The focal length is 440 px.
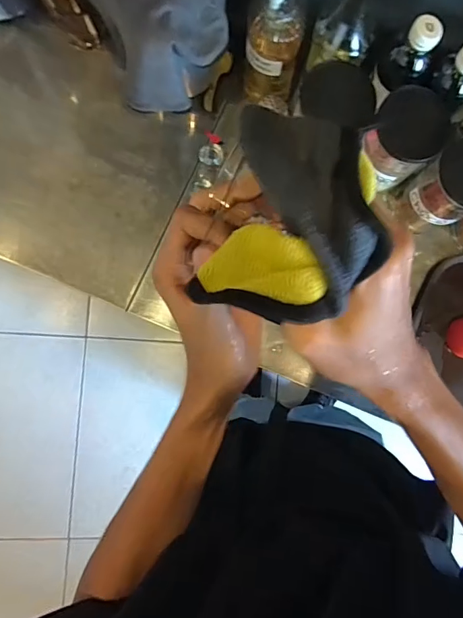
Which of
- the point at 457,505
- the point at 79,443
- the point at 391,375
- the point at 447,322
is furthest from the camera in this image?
the point at 79,443

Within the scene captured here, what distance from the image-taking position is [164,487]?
0.330 meters

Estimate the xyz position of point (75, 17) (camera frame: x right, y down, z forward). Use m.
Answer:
(-0.216, -0.416, 0.670)

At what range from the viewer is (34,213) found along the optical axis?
0.708 m

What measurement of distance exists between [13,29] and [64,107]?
13.9cm

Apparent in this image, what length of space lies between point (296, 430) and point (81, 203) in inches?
18.17

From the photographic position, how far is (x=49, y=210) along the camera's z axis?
0.705m

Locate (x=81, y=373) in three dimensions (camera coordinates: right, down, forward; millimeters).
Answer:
(-450, 200, 1449)

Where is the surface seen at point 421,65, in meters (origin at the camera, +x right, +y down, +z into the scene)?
(0.235, -0.298, 0.517)

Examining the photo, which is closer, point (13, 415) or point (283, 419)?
point (283, 419)

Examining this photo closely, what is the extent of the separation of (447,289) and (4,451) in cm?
140.3

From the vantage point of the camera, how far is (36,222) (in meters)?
0.709

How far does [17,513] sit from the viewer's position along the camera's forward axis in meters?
1.485

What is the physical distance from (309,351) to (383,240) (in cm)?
6.5

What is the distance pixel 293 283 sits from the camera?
0.189 metres

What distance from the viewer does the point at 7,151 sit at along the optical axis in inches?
27.99

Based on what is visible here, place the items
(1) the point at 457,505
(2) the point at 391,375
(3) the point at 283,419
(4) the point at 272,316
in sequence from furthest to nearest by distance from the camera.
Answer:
(3) the point at 283,419, (1) the point at 457,505, (2) the point at 391,375, (4) the point at 272,316

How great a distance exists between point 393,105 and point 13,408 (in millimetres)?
1388

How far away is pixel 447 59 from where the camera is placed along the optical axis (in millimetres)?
507

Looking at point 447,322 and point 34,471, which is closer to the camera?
point 447,322

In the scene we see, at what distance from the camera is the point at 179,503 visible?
0.340 meters

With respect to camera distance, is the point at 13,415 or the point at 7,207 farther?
the point at 13,415

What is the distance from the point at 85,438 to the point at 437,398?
1.372 meters
